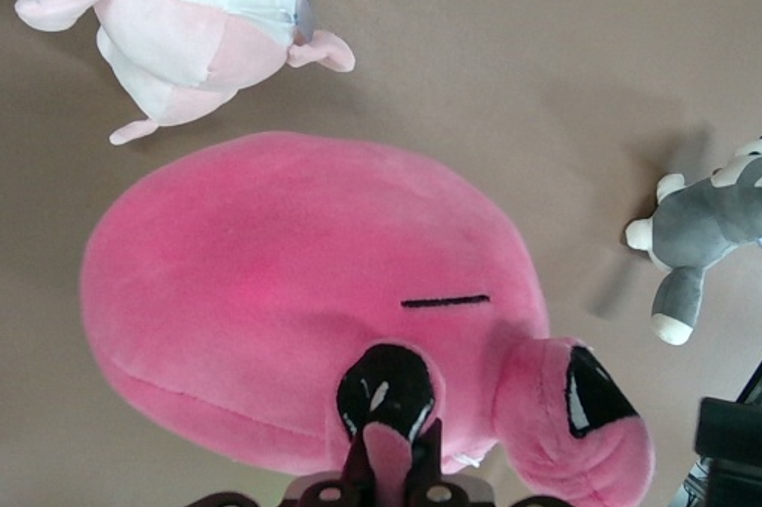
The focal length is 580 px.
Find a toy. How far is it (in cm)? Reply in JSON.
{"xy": [294, 294], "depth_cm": 18.4}
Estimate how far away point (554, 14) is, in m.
0.573
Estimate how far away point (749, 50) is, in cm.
73.3
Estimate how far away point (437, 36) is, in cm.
52.4
